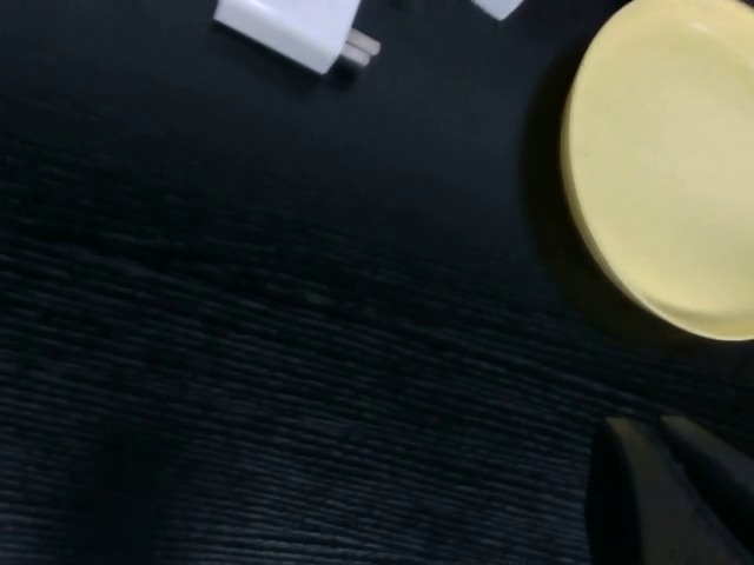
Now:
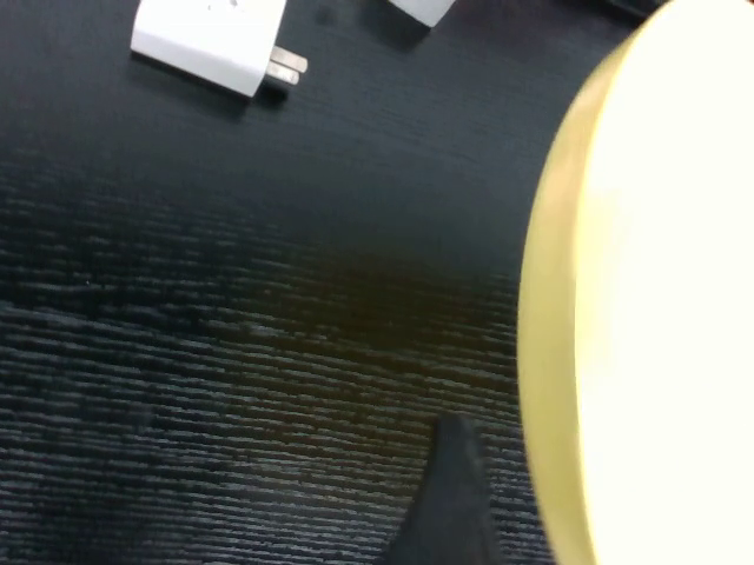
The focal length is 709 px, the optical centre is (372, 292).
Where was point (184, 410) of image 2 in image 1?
[238, 364]
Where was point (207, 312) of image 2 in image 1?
[266, 275]
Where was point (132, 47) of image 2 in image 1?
[215, 16]
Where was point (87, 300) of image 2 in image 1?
[158, 254]
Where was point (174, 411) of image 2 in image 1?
[230, 364]
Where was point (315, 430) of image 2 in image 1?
[356, 396]
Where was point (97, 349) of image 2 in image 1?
[164, 299]
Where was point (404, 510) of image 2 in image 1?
[435, 480]
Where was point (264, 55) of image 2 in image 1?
[340, 36]
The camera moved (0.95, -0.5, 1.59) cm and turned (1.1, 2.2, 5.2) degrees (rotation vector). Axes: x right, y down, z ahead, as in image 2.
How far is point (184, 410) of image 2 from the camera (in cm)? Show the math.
In image 1: (238, 364)
Lens distortion: small
Without the rotation = (238, 364) rotated by (-1.1, -2.2, -5.2) degrees = (217, 392)
Disparity in x = 217 - 184 = 33 px
Pixels from centre = 217 - 372 = -155 px
Depth = (focal length × move right - pixels from centre × move ahead) / disparity = (709 × 0.95 - (-155) × 1.59) / 33 = (673.55 - (-246.45)) / 33 = 920 / 33 = 27.9 cm
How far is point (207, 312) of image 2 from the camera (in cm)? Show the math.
In image 1: (266, 275)
Lens distortion: small
Without the rotation = (266, 275) rotated by (-1.1, -2.2, -5.2) degrees = (238, 300)
Disparity in x = 238 - 207 = 31 px
Pixels from centre = 238 - 372 = -134 px
Depth = (focal length × move right - pixels from centre × move ahead) / disparity = (709 × 0.95 - (-134) × 1.59) / 31 = (673.55 - (-213.06)) / 31 = 886.61 / 31 = 28.6 cm
